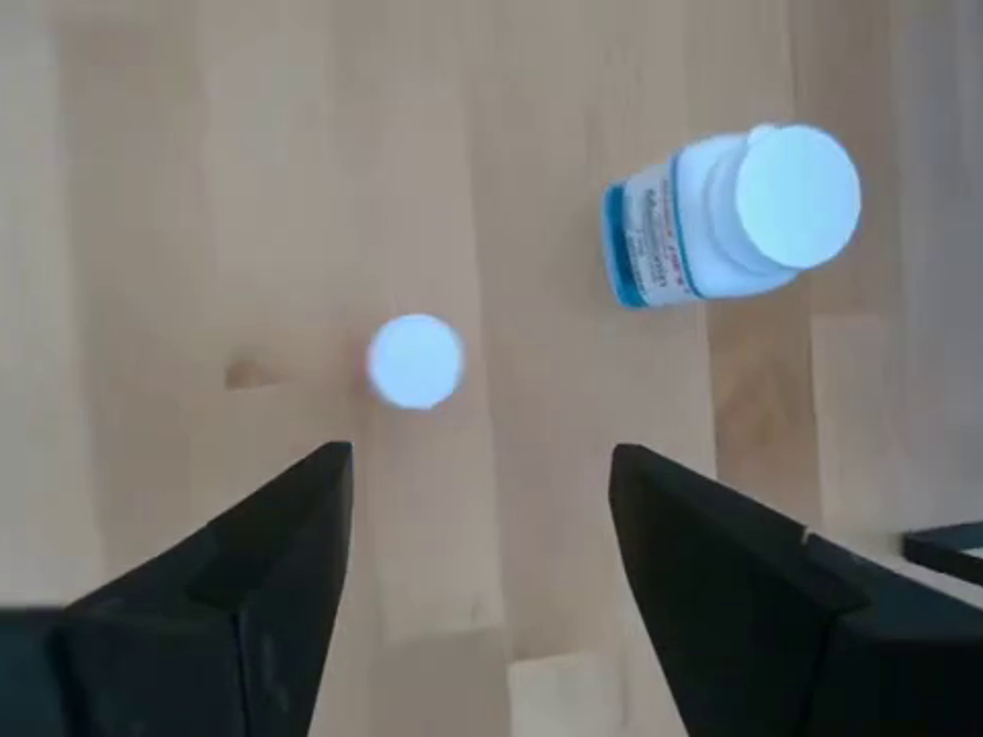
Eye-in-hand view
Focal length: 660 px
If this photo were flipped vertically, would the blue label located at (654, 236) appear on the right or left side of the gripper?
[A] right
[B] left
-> A
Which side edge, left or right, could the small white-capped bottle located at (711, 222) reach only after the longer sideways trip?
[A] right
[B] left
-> B
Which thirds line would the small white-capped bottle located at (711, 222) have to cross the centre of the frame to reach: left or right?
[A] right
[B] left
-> B
